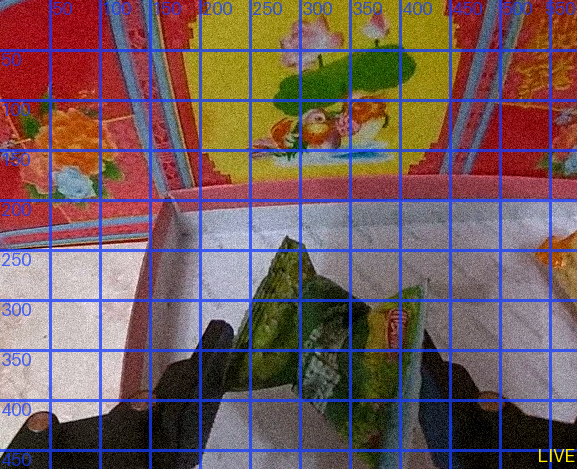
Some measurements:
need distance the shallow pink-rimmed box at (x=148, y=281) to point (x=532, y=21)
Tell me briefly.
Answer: 8.1 inches or so.
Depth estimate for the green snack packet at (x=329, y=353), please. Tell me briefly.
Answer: Close to 3.7 inches.
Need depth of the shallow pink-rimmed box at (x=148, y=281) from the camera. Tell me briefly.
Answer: About 6.1 inches.
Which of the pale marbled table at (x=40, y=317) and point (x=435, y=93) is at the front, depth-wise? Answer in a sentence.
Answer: Point (x=435, y=93) is in front.
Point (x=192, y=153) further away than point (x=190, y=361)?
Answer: yep
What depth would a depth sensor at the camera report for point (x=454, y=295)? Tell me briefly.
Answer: 6.8 inches or so.
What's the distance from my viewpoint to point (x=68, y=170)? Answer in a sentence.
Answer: I'd say 6.4 inches.
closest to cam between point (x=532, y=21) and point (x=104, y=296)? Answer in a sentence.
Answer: That would be point (x=532, y=21).
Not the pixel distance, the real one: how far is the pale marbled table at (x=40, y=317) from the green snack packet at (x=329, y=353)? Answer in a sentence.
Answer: My estimate is 6.7 inches.
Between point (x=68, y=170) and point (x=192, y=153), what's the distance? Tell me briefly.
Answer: Just about 2.7 inches.
